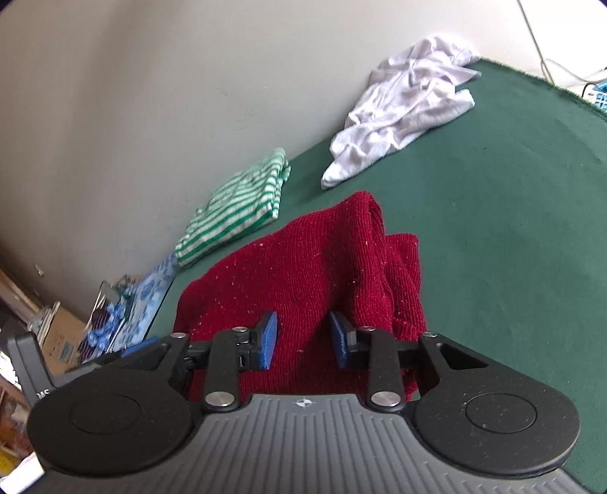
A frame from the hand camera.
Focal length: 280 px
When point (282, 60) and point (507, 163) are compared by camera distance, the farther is point (282, 60).
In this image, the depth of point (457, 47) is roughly 37.1 centimetres.
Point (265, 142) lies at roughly 58.9 centimetres from the camera.
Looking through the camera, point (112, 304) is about 79.1 centimetres away.
